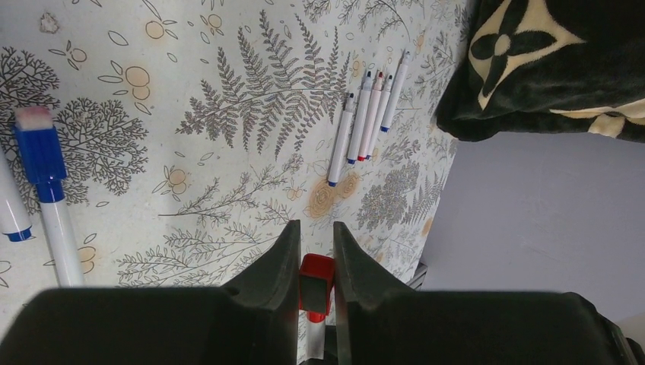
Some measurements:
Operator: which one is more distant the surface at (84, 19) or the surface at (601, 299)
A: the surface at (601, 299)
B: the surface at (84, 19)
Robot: A
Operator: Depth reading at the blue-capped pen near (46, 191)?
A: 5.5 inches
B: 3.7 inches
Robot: A
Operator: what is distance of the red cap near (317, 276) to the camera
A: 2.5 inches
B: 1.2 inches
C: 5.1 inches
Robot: C
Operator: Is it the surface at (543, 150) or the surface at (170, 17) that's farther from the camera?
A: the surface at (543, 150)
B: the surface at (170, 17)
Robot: A
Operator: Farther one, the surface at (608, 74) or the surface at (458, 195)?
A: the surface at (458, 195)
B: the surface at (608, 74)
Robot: A
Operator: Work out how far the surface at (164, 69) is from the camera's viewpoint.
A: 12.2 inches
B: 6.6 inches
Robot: B
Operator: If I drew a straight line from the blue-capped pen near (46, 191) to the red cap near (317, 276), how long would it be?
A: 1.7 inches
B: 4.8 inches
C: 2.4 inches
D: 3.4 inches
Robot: B
